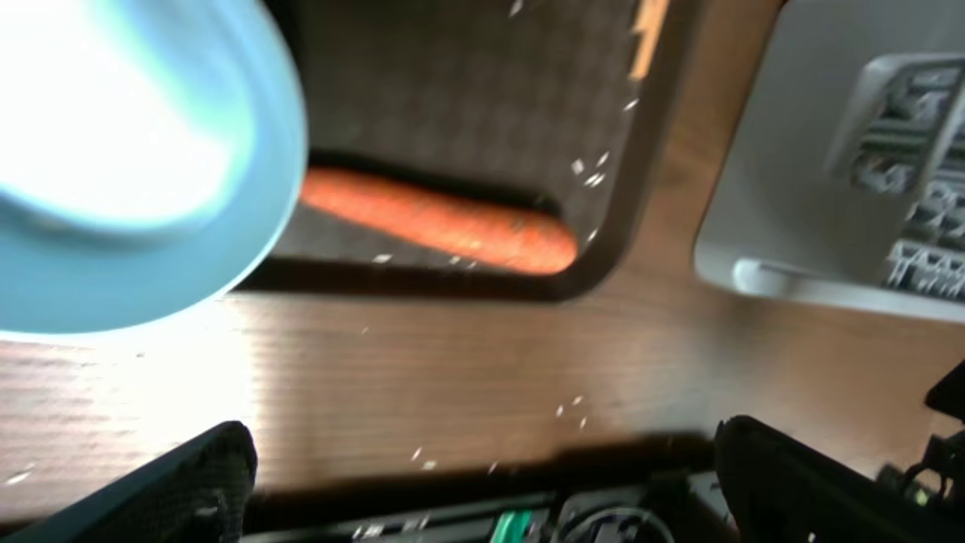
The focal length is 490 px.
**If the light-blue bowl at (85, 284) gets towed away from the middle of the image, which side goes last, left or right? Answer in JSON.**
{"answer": "right"}

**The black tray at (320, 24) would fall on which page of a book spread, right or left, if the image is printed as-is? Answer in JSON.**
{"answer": "left"}

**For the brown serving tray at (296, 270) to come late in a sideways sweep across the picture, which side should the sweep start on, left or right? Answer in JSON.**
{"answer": "right"}

